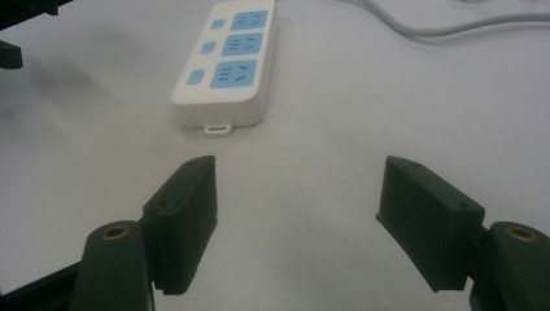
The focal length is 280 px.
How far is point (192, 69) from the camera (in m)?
0.24
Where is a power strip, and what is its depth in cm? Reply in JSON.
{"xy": [226, 64], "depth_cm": 23.5}
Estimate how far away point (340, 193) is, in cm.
18.3
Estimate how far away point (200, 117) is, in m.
0.22
